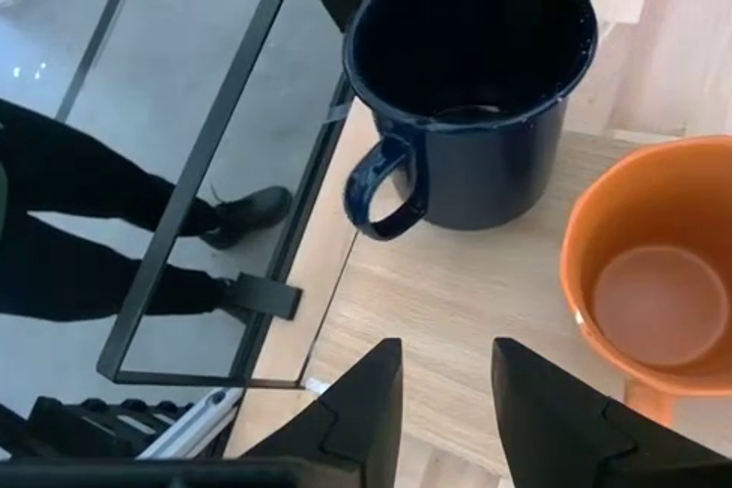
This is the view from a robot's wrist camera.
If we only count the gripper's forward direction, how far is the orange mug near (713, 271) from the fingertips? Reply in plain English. Only counting the approach direction, the orange mug near (713, 271) is forward of the fingertip plane by 11.9 cm.
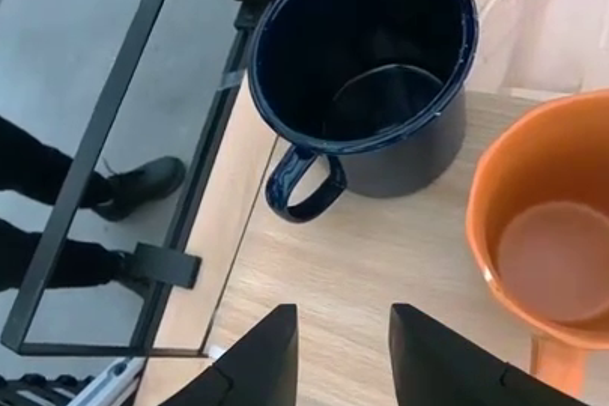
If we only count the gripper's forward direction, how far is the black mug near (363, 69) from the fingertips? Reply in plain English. Only counting the approach direction, the black mug near (363, 69) is forward of the fingertip plane by 20.1 cm.
